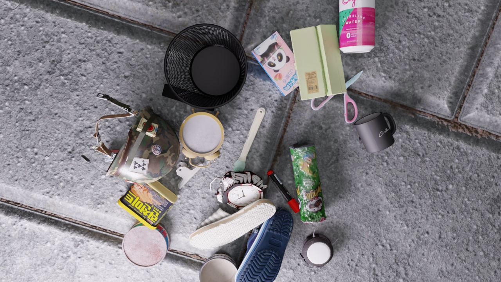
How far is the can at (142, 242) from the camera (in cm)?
105.5
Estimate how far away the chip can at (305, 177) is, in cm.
100.3
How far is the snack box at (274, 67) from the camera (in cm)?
97.4
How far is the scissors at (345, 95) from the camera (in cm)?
99.4
